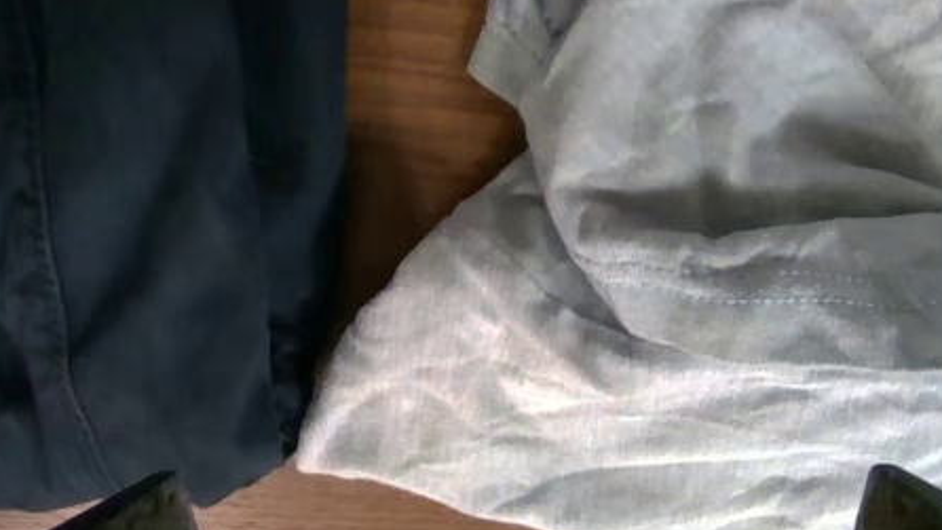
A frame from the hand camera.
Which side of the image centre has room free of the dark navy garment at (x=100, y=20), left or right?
right
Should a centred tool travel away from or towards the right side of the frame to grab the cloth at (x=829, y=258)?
towards
